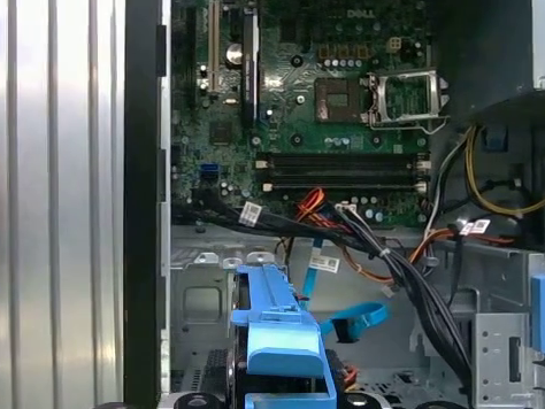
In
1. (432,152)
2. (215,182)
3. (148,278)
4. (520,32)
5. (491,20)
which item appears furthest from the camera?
(432,152)

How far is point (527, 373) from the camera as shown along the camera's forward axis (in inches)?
11.74

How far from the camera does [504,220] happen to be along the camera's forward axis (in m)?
0.423

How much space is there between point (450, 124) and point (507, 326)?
19.8 cm

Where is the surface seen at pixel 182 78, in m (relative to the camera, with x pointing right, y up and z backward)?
(-0.084, 0.118, -0.419)

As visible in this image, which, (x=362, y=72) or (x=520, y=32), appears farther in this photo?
(x=362, y=72)

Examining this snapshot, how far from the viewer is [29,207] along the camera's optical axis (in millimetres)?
426

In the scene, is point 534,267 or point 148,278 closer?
point 148,278

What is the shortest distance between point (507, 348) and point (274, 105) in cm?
26.9

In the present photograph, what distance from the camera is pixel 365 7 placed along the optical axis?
43.7cm

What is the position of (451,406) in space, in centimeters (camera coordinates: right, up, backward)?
(4.4, -5.0, -11.6)

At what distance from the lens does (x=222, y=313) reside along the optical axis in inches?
17.24

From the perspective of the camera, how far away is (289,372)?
114 mm

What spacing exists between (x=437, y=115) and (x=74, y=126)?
1.117ft

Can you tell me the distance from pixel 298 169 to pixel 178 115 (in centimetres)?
12.2

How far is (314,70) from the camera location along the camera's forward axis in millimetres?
432

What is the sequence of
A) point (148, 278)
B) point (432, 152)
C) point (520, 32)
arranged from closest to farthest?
1. point (148, 278)
2. point (520, 32)
3. point (432, 152)

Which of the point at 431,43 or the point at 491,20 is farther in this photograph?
the point at 431,43

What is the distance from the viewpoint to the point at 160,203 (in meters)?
0.269

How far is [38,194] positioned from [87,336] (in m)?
0.146

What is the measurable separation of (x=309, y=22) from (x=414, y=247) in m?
0.236

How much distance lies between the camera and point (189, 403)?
0.358ft

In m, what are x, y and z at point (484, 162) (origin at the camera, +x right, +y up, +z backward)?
(0.206, 0.041, -0.457)
